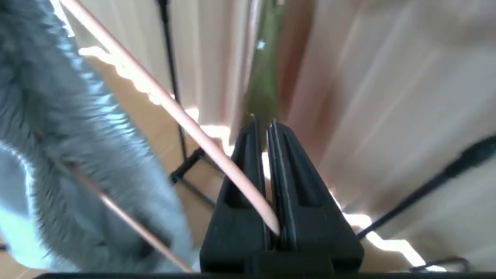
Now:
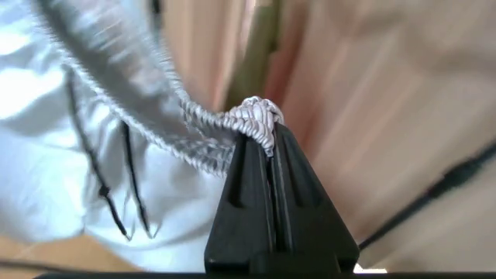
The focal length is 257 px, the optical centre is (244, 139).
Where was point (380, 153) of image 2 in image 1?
[397, 130]
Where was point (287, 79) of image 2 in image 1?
[299, 59]
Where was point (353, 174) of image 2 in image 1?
[369, 151]
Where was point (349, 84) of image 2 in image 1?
[364, 61]
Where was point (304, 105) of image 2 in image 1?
[317, 85]
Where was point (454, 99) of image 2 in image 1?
[477, 71]
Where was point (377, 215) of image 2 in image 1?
[395, 189]
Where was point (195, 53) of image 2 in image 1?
[205, 38]
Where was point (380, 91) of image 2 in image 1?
[397, 66]
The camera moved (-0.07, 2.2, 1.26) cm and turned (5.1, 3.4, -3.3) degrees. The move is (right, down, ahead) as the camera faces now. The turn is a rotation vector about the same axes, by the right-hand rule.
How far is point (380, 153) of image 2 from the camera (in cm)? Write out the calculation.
Match in image 1: (397, 130)
Lens distortion: small
With the camera's turn undone = (397, 130) rotated by (-5.1, -3.4, 3.3) degrees = (377, 161)
Parallax in y = 161 - 153 = 8 px, too small to triangulate
Depth by eye: about 74.4 cm
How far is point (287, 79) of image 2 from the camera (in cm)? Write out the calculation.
Match in image 1: (299, 59)
Lens distortion: small
With the camera's turn undone = (299, 59) rotated by (-5.1, -3.4, 3.3) degrees = (286, 87)
Parallax in y = 87 - 79 = 8 px, too small to triangulate
Depth by eye: about 75.5 cm
